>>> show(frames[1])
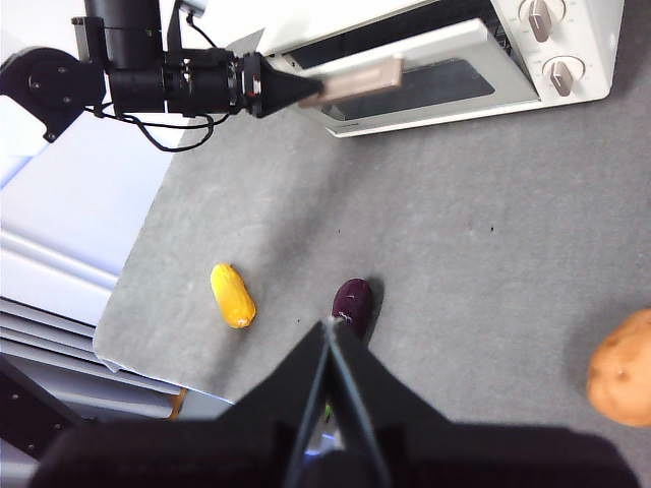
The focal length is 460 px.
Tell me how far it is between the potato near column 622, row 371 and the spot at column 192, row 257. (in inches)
27 inches.

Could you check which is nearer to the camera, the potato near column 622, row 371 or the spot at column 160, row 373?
The potato near column 622, row 371.

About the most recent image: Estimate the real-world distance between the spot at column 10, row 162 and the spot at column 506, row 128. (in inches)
20 inches.

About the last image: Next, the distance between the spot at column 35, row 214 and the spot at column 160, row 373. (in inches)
38 inches.

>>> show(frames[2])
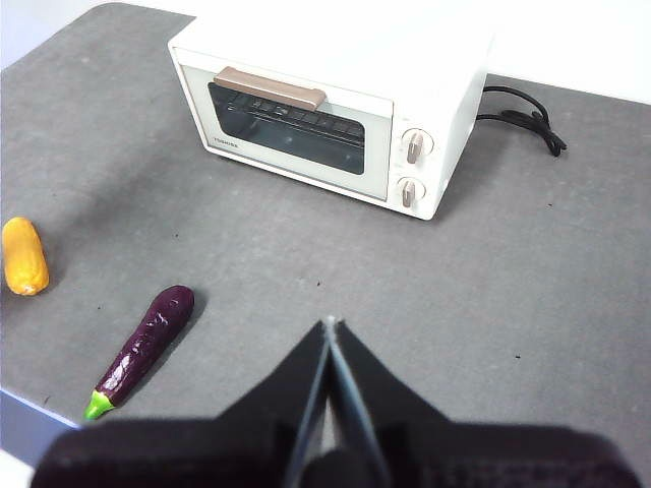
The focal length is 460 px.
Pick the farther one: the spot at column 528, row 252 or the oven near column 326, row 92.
The spot at column 528, row 252.

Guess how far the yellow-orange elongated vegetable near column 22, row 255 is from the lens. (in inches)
23 inches.

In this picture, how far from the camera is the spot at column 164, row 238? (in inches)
25 inches.

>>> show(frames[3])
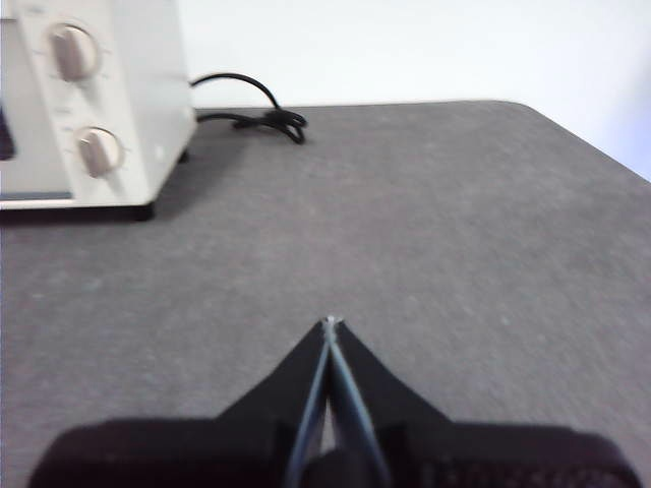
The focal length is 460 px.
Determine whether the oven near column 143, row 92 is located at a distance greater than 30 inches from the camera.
No.

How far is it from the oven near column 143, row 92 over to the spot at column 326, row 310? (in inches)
10 inches.

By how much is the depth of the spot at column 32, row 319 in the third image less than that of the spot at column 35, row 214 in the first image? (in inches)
43 inches.

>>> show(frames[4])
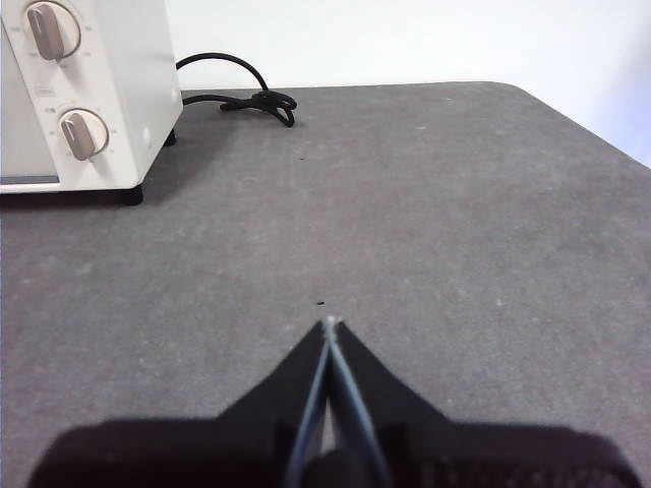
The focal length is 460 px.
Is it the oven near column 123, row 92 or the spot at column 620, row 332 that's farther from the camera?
The oven near column 123, row 92.

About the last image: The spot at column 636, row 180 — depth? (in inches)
19 inches.

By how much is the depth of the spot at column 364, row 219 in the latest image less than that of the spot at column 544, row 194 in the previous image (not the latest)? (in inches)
3 inches.

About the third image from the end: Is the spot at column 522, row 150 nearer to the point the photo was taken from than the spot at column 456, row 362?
No.

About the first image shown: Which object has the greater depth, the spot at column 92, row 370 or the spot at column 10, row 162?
The spot at column 92, row 370.

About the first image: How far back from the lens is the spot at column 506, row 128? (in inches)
22 inches.

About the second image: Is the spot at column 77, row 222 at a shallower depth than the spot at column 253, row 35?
No.

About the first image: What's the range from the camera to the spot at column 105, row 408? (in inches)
61 inches.

